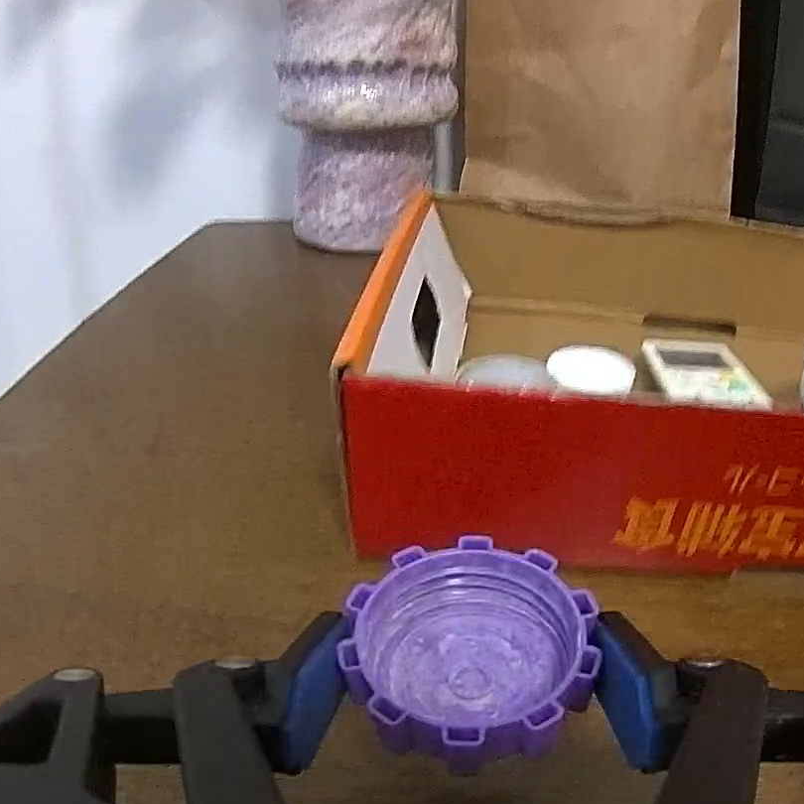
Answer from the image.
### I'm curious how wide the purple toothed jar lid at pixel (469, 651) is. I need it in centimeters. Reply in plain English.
The physical width of the purple toothed jar lid at pixel (469, 651) comes out to 4.7 cm.

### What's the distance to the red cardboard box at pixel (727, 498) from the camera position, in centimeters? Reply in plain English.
Along the camera's viewing axis, the red cardboard box at pixel (727, 498) is 22.5 cm out.

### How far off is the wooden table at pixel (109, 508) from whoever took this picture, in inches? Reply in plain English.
From where the picture was taken, the wooden table at pixel (109, 508) is about 10.4 in away.

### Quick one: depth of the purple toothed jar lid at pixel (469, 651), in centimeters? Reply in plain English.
The purple toothed jar lid at pixel (469, 651) lies at roughly 14.2 cm from the camera.

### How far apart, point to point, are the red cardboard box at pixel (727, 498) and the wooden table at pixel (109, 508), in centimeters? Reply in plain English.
The Euclidean distance from the red cardboard box at pixel (727, 498) to the wooden table at pixel (109, 508) measures 22.6 cm.

